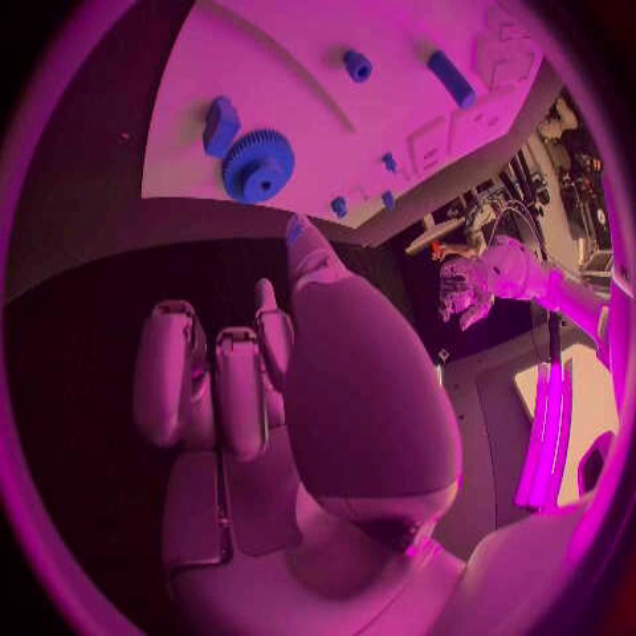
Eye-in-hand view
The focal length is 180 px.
**Question:** I'd like to know the distance between the gear @ 259,164 and point 188,187.
**Answer:** 6.0 cm.

**Question:** Checking: how far is point 456,403 from point 359,188?
**Answer:** 222.4 cm.

**Question:** Can you tell how far the gear @ 259,164 is from the camera?
**Answer:** 10.8 cm.

